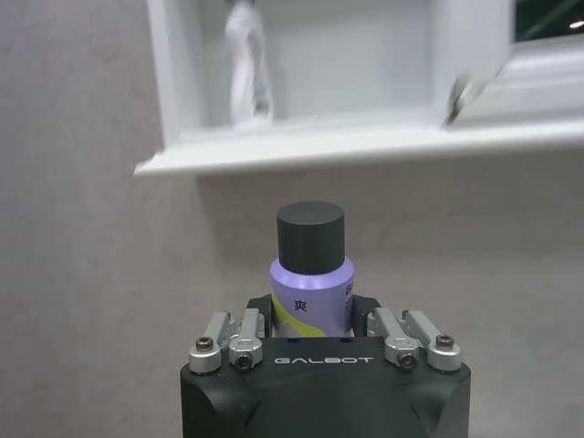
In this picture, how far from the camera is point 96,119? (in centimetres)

54.5 centimetres

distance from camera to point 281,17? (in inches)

17.8 inches

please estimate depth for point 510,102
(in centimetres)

33.6 centimetres

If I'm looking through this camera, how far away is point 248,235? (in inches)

21.0 inches

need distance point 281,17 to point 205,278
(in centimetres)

38.0 centimetres

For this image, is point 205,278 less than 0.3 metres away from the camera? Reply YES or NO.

NO

